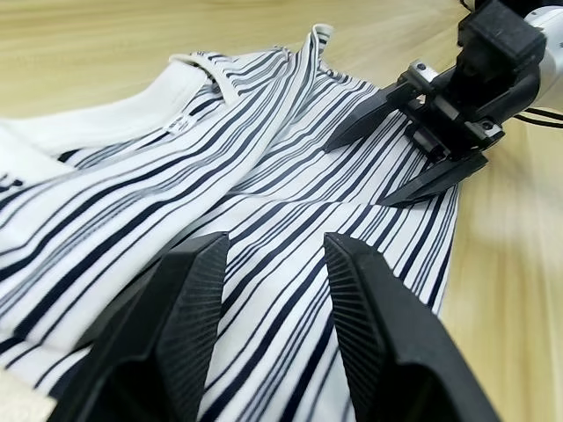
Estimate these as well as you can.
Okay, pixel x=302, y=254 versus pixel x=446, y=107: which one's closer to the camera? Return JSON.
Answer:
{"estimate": "pixel x=302, y=254"}
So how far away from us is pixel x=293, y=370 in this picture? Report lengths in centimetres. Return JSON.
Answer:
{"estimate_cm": 11.0}
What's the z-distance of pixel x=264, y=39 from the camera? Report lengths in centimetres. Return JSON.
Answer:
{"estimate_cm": 28.8}
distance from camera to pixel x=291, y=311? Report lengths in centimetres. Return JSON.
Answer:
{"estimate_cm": 12.3}
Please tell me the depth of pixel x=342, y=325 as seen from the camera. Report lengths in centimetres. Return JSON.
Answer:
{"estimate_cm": 7.7}
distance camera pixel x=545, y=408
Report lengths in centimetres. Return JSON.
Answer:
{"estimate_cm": 14.1}
